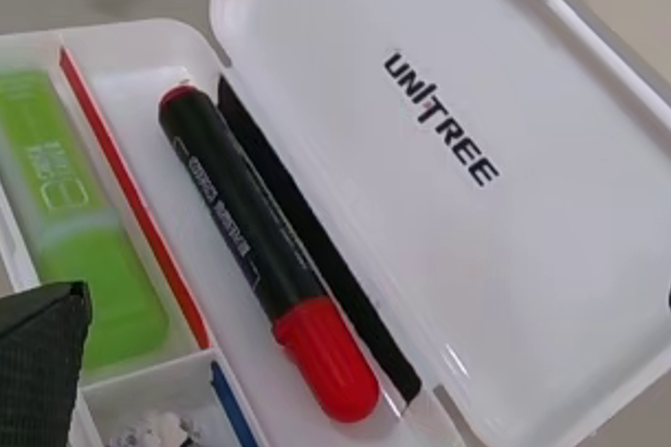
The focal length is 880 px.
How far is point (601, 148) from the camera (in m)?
0.229
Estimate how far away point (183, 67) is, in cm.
32.8
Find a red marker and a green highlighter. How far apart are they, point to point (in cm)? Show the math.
Red marker: at (309, 324), depth: about 24.6 cm
Green highlighter: at (73, 230), depth: about 25.5 cm
Gap in the image plane: about 7.4 cm
Depth gap = 25.5 - 24.6 = 0.9 cm
Straight-line distance = sqrt(gap in the image plane^2 + depth gap^2) = sqrt(7.4^2 + 0.9^2) = 7.5 cm
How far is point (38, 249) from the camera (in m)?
0.252
